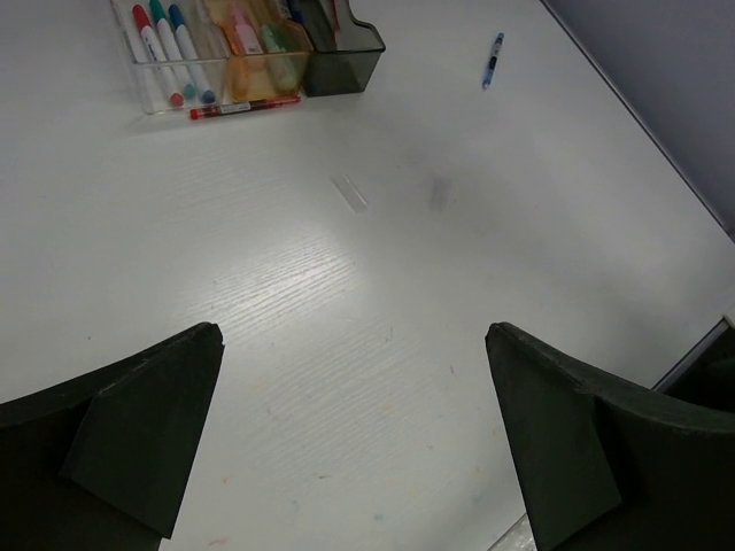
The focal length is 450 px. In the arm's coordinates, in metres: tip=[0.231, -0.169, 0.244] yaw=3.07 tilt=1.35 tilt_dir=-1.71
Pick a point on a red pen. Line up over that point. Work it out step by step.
Red pen: pixel (245, 108)
Going straight down, the gripper lands at: (274, 428)
Offset right in the picture ≈ -0.058 m
Offset up in the picture ≈ 0.308 m
Picture right, in the arm's axes = (cos(yaw), sin(yaw)) = (cos(3.07), sin(3.07)) = (-0.997, 0.072)
Picture up, in the arm's axes = (-sin(yaw), cos(yaw)) = (-0.072, -0.997)
Move = offset right × picture right + offset up × picture up = -0.058 × (-0.997, 0.072) + 0.308 × (-0.072, -0.997) = (0.036, -0.311) m
Goal = tip + move = (0.231, -0.169) + (0.036, -0.311) = (0.267, -0.480) m
Length of the move = √(0.036² + (-0.311)²) = 0.313 m
Lined up already (within 0.02 m)? 0.313 ≥ 0.02, so no
